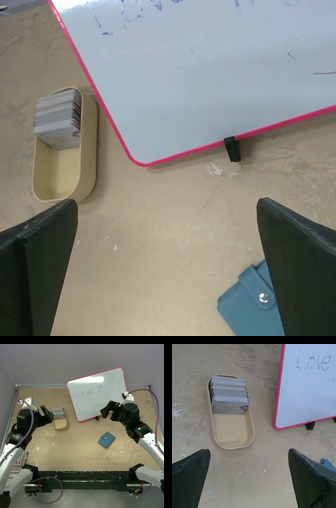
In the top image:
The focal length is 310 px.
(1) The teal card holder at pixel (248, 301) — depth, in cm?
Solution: 32.7
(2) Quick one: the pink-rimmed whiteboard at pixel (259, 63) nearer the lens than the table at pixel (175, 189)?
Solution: yes
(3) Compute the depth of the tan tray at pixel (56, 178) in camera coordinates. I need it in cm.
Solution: 52.0
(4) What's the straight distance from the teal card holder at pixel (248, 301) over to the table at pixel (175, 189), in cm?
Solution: 16.7
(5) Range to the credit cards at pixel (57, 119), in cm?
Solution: 47.3
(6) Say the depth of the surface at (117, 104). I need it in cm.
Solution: 40.0
